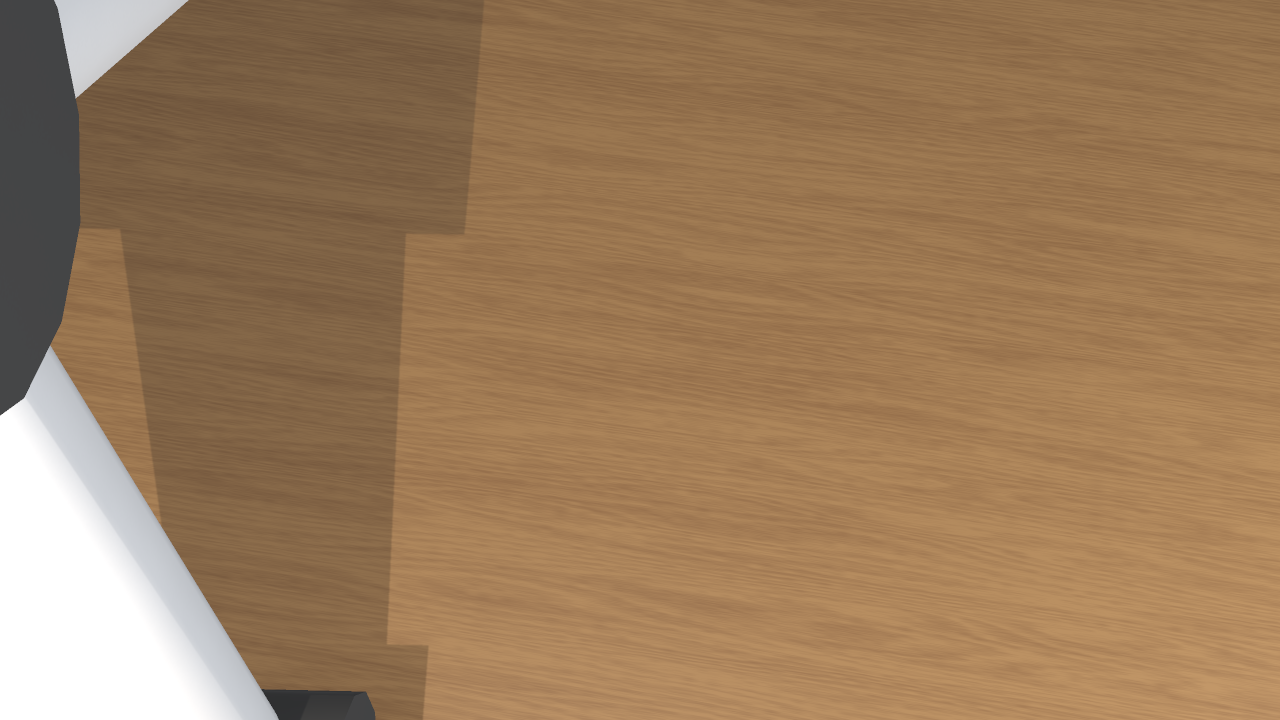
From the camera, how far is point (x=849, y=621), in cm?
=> 72.9cm
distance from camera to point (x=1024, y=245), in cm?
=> 80.8cm
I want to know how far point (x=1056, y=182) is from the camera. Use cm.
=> 82.3cm
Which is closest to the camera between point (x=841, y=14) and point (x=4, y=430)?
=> point (x=4, y=430)
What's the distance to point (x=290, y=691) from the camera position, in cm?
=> 57.1cm
